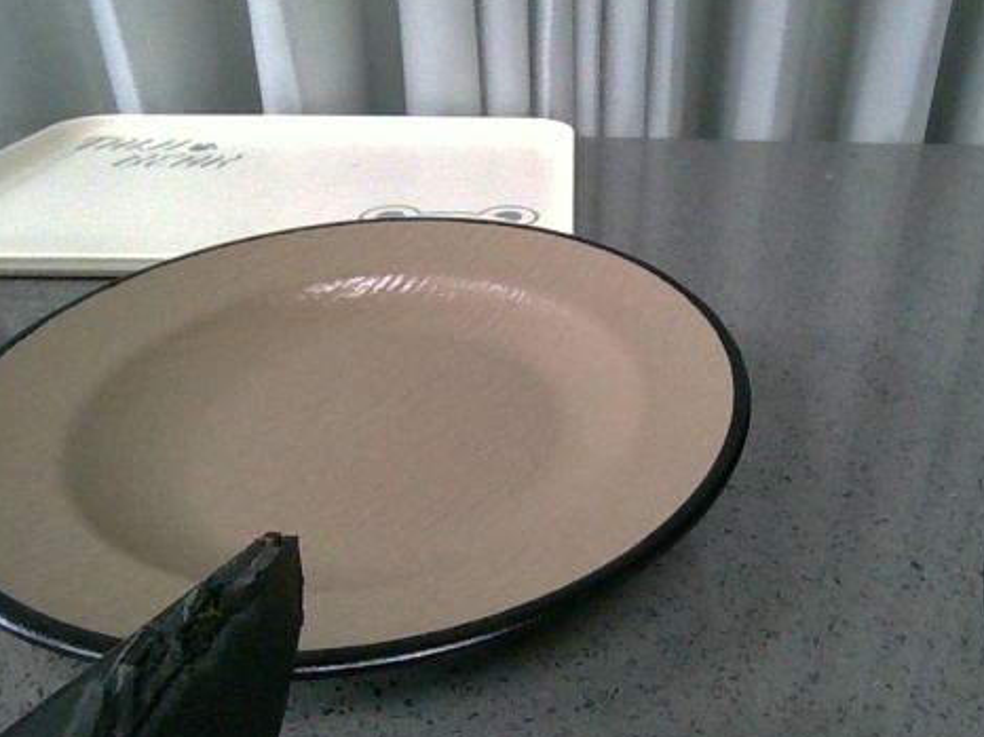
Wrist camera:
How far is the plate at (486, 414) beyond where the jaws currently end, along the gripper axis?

16.8 cm ahead.

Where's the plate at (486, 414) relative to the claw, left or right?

left

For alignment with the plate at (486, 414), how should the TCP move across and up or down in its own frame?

Shift 3.2 cm to the left and 8.9 cm down.

